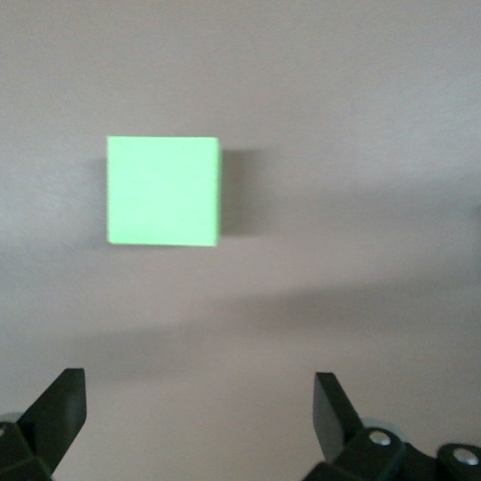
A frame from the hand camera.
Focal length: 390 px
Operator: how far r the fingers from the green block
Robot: About 116 mm.
